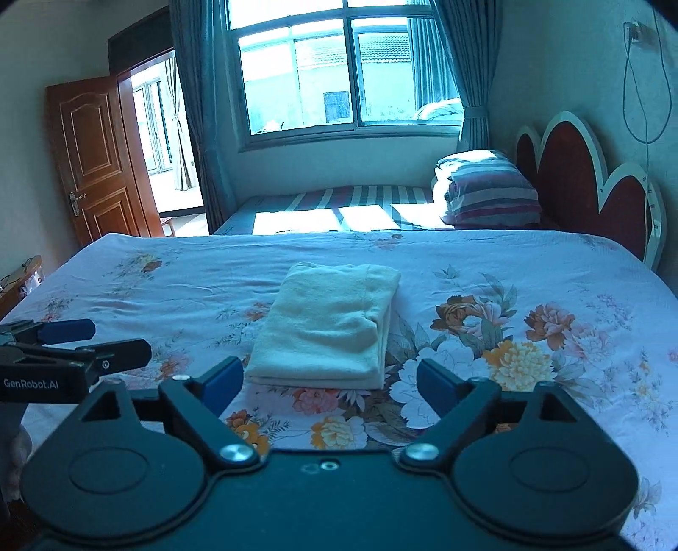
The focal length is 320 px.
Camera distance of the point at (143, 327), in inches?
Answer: It's 20.9 in away.
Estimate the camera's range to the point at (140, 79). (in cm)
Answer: Close to 298.4 cm.
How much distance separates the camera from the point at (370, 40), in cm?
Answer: 171.2 cm or so.
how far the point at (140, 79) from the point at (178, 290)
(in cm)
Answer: Best guess: 433.8 cm.
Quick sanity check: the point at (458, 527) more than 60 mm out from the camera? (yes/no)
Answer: No.
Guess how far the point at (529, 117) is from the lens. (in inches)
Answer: Estimated at 58.8 in.
